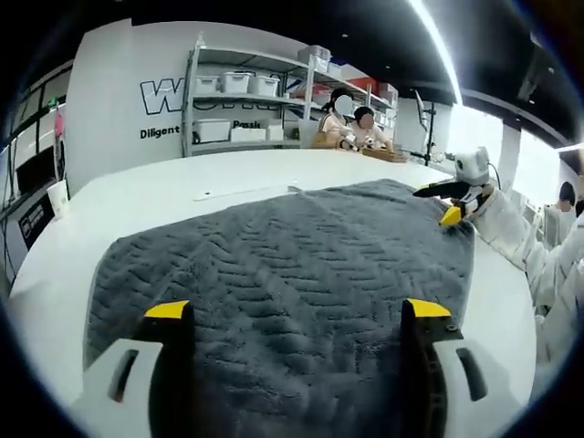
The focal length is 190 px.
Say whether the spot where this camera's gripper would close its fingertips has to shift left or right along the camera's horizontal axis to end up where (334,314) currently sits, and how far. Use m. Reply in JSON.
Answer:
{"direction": "right", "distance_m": 0.032}

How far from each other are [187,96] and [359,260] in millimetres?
2529

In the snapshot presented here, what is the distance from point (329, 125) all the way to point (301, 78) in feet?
6.56

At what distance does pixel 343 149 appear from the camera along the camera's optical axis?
1.43 m

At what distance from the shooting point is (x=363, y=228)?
10.46 inches

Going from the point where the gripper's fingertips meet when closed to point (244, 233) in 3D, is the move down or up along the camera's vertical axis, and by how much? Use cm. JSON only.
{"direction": "up", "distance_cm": 3.3}

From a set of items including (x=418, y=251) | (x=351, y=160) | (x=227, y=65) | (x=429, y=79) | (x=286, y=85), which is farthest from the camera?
(x=429, y=79)

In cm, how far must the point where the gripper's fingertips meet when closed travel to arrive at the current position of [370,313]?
6.9

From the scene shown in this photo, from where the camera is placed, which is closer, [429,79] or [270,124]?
[270,124]

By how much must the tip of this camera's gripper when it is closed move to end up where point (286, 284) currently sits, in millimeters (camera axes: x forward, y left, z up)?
(37, 6, -7)

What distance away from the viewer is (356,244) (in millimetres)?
227

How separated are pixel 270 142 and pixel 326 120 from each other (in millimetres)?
1088

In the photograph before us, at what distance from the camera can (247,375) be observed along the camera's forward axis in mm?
84

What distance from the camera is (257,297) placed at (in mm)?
145

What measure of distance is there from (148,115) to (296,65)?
200.2 centimetres

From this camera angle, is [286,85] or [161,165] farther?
[286,85]

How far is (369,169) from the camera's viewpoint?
74.8 centimetres

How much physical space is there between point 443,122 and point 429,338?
20.833ft

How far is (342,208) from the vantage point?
0.32 meters

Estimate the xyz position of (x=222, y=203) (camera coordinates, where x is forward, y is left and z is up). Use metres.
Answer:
(0.318, 0.128, 0.027)

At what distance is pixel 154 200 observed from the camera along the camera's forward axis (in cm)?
30.8

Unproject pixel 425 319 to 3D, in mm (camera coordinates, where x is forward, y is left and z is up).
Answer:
(74, -68, -53)

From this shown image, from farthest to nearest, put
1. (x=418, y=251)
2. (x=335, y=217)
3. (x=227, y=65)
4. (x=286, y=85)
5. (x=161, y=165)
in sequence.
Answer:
(x=286, y=85) → (x=227, y=65) → (x=161, y=165) → (x=335, y=217) → (x=418, y=251)

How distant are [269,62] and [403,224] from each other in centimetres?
265.7

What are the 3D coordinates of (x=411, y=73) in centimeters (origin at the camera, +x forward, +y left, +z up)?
(301.8, -278.6, 350.8)

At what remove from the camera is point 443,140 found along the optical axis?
3.97 metres

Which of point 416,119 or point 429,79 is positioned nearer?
point 429,79
